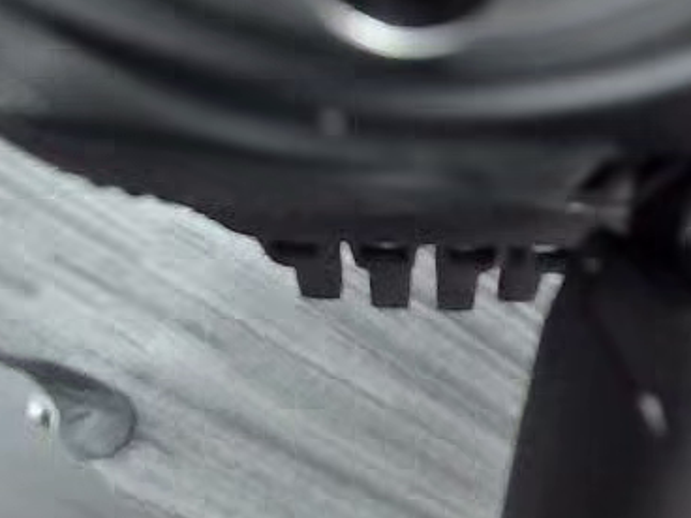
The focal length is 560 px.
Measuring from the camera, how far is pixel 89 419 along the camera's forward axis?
1.664ft

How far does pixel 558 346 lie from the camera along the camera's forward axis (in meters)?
0.065

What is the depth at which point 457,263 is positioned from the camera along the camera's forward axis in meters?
0.118

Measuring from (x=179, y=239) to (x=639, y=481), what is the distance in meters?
0.545

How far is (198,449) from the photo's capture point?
53.9cm

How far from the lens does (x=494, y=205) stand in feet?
0.208

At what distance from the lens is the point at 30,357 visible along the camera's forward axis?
0.515 metres

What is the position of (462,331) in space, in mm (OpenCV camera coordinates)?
(134, 83, 624)

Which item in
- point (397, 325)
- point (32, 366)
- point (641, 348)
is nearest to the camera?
point (641, 348)

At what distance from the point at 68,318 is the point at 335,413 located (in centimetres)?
25.2

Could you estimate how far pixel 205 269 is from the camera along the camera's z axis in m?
0.561

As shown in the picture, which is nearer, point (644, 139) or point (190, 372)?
point (644, 139)

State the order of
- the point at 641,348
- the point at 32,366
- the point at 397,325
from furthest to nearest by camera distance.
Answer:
the point at 397,325 → the point at 32,366 → the point at 641,348

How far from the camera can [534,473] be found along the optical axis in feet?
0.205

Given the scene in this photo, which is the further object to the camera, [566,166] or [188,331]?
[188,331]

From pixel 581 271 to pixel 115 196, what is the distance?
21.13 inches

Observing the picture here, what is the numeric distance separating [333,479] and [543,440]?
1.792 feet

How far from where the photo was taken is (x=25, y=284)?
1.716ft

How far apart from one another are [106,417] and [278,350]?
0.156 meters

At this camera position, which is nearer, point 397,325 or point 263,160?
point 263,160

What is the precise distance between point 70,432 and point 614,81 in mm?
546

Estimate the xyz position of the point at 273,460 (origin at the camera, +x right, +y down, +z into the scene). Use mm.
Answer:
(-71, 200, 553)

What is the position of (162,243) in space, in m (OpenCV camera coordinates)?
(-0.164, -0.011, 0.554)
